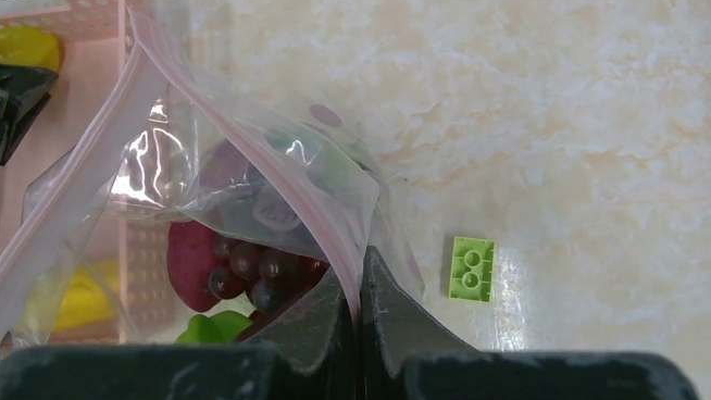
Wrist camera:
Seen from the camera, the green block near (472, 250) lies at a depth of 36.0 cm.
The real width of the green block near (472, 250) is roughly 3.0 cm.
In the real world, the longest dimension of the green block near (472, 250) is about 4.6 cm.
